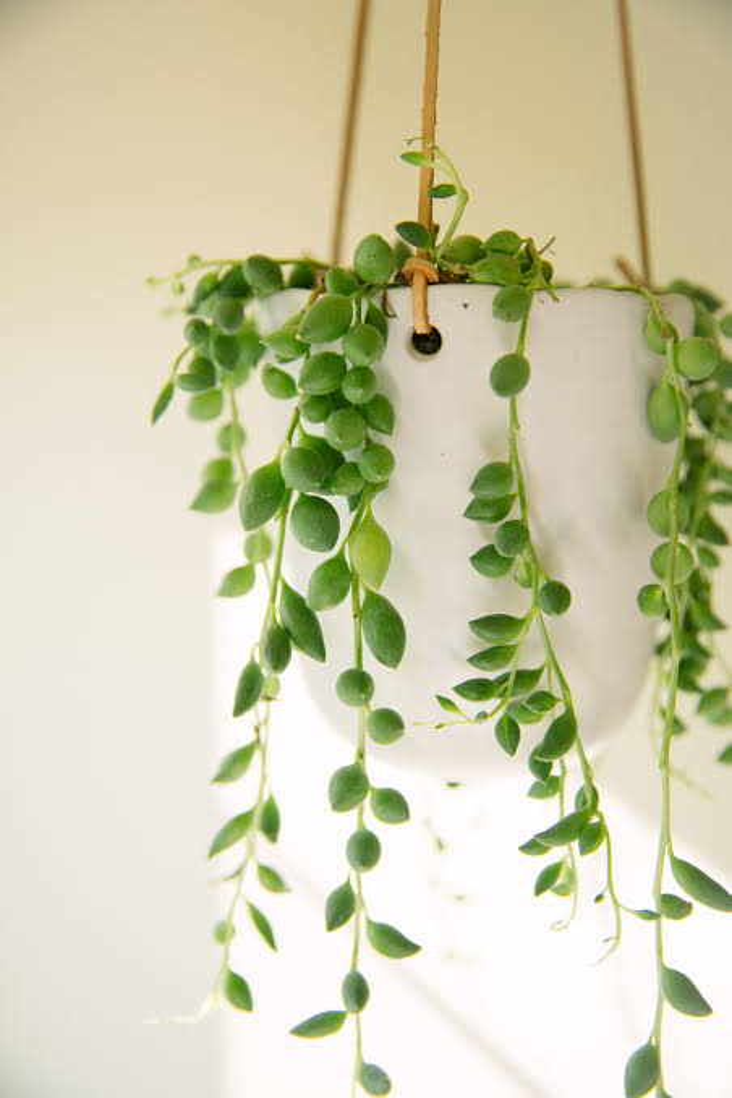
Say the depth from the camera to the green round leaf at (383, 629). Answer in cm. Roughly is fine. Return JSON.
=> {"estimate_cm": 34}
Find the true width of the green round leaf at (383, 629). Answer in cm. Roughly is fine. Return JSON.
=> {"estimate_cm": 1}
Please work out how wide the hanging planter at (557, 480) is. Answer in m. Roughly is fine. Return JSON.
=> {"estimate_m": 0.13}
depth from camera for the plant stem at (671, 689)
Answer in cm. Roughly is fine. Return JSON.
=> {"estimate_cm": 35}
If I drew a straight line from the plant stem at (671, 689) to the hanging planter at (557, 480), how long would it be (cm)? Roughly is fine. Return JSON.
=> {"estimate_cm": 7}
